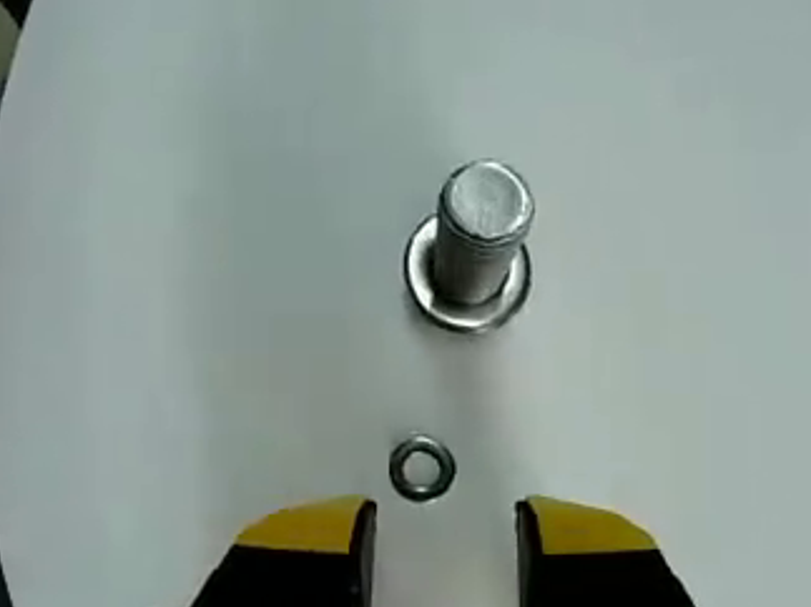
Question: The small washer at pixel 408,447 — how wide is it in reality, in centimeters?
Answer: 2.0

Question: How far away from the viewer does the small washer at pixel 408,447 sit, in centimeters?
Answer: 15.4

